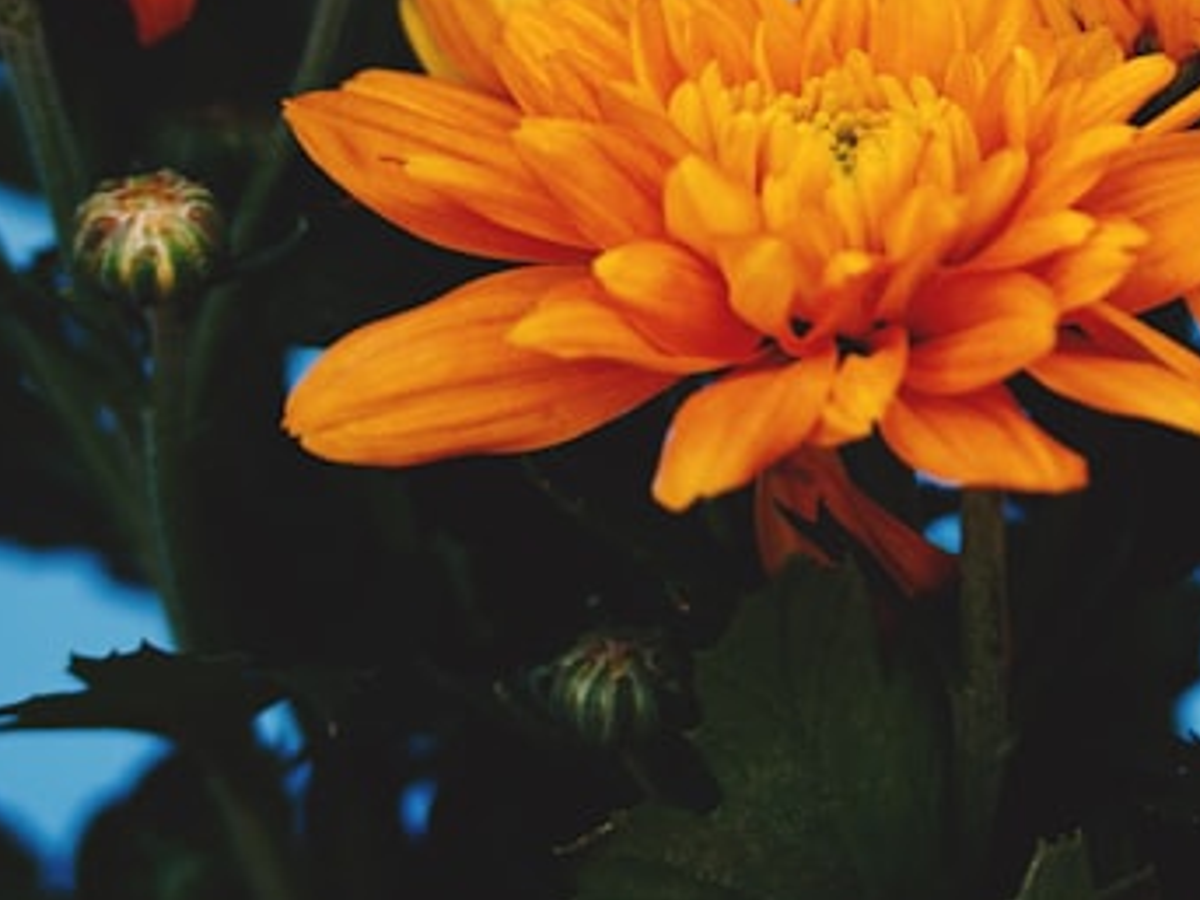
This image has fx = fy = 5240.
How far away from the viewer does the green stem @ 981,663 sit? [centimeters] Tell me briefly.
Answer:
That's 28.6 cm.
